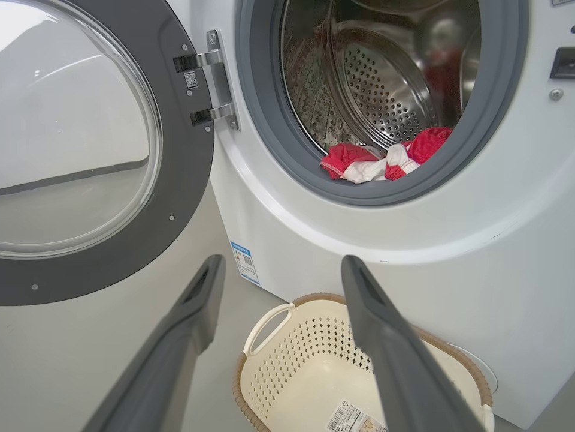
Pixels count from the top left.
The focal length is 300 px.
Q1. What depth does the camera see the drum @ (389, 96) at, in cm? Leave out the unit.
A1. 64.3

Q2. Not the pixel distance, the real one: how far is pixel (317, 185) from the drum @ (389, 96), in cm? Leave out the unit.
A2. 34.8

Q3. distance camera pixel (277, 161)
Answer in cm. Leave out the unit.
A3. 46.1

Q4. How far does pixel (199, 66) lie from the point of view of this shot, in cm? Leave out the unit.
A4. 41.0

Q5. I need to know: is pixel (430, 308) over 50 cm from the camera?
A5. no

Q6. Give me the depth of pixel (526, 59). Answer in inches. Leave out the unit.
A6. 8.8

